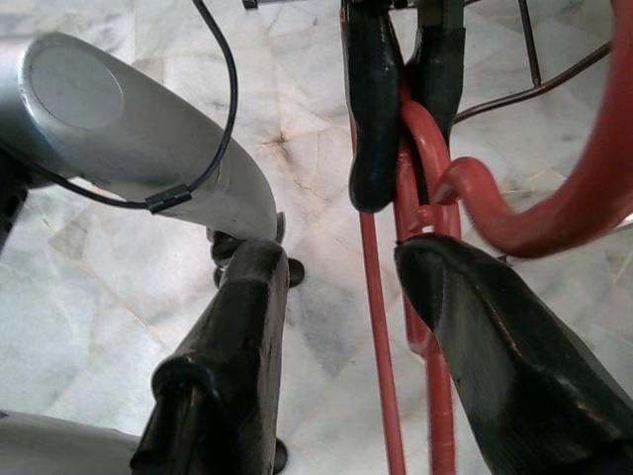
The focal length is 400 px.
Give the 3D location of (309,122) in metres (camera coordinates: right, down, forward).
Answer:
(-0.021, -0.288, 1.034)

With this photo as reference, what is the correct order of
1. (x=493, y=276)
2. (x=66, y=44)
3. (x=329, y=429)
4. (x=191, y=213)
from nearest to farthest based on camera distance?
1. (x=493, y=276)
2. (x=66, y=44)
3. (x=191, y=213)
4. (x=329, y=429)

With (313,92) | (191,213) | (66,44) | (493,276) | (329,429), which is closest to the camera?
(493,276)

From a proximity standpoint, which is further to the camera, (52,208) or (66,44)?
(52,208)

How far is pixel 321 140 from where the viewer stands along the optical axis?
1010 mm

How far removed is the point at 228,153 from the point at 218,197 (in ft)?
0.132

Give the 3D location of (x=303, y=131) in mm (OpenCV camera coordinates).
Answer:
(-36, -262, 1022)

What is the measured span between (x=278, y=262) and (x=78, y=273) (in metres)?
0.952

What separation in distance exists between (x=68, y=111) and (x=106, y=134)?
0.95 inches

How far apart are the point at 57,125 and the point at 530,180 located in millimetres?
975

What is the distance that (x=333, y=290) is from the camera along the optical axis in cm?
85.0

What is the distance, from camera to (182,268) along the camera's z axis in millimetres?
878

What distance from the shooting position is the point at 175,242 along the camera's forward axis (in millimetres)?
904

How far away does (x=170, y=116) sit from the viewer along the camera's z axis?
0.297m

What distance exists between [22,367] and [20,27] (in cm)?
102.4

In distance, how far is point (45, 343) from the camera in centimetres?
82.4

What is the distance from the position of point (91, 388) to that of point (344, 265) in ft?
1.862

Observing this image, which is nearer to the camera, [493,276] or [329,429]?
[493,276]

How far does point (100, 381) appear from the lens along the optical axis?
79.2cm

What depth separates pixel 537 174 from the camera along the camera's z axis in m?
0.956

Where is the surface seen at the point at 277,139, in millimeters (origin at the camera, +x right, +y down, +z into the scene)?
(-101, -239, 1014)

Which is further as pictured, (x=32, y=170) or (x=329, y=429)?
(x=329, y=429)

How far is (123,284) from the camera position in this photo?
34.20 inches
